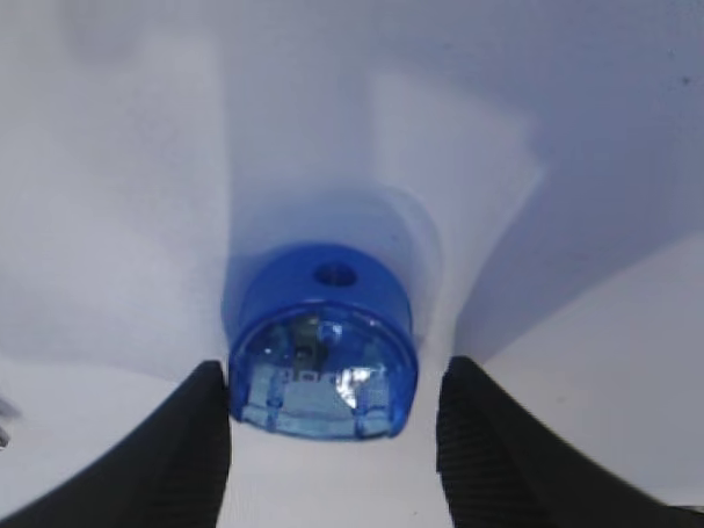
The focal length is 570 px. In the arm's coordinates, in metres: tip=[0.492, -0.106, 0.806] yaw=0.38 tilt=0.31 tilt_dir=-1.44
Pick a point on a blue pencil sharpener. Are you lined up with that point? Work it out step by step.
Blue pencil sharpener: pixel (324, 362)
Where the gripper would land: (329, 376)
Offset right in the picture ≈ -0.001 m
Offset up in the picture ≈ 0.017 m
Picture right, in the arm's axes = (cos(yaw), sin(yaw)) = (cos(0.38), sin(0.38)) = (0.929, 0.371)
Picture up, in the arm's axes = (-sin(yaw), cos(yaw)) = (-0.371, 0.929)
Move = offset right · picture right + offset up · picture up = -0.001 · (0.929, 0.371) + 0.017 · (-0.371, 0.929) = (-0.007, 0.015) m
Goal = tip + move = (0.492, -0.106) + (-0.007, 0.015) = (0.485, -0.091) m
Distance to move = √((-0.007)² + 0.015²) = 0.017 m
Lined up (within 0.02 m)? 0.017 < 0.02, so yes
